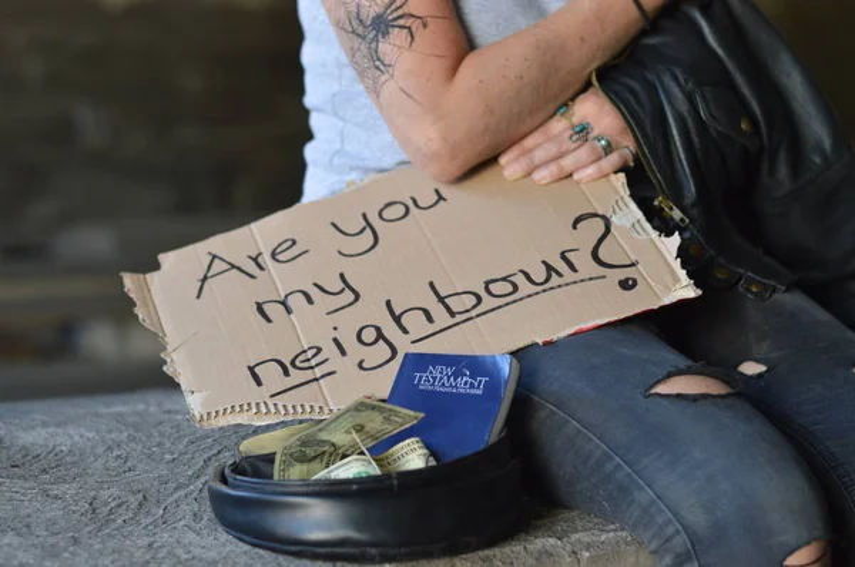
**Check whether the blue new testament booklet at (453, 401) measures more than 0.09 ft from side to side.
[A] No
[B] Yes**
B

**What is the distance between the paper money at (339, 438) and the jacket zipper at (647, 165), measured point to point?
[A] 1 ft
[B] 2 ft**
A

**Work out how far the jacket zipper at (647, 165) is from the camera's viewpoint.
[A] 8 ft
[B] 4 ft**
B

